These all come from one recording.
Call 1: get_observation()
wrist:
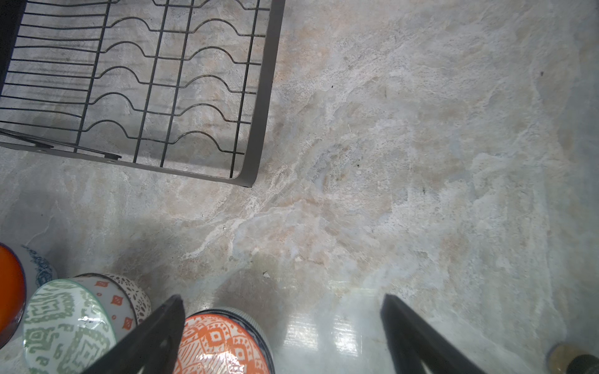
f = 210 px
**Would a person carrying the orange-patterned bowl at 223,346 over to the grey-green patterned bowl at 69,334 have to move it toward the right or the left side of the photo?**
left

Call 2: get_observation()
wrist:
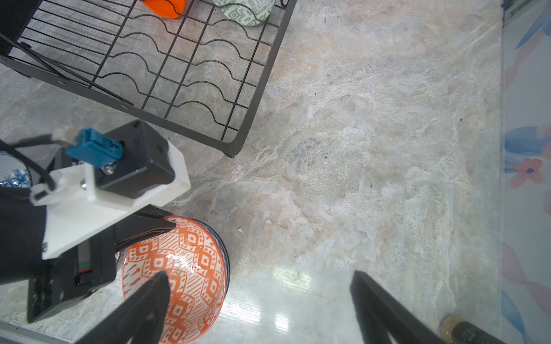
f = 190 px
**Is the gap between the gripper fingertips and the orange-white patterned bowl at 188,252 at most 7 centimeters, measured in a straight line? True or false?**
false

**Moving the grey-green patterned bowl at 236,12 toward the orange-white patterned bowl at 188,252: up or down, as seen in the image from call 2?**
down

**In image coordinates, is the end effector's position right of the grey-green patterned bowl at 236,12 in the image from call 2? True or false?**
true

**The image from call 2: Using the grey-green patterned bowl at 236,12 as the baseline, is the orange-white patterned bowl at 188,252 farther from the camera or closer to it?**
closer

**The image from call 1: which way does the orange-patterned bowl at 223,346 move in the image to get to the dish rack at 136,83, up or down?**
up

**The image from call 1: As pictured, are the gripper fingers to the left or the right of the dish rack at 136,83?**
right

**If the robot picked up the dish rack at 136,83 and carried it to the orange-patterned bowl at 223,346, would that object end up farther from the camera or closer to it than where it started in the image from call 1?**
closer

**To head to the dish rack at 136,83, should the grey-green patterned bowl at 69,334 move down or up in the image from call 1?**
up

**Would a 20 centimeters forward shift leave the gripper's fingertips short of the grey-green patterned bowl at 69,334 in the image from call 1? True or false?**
false

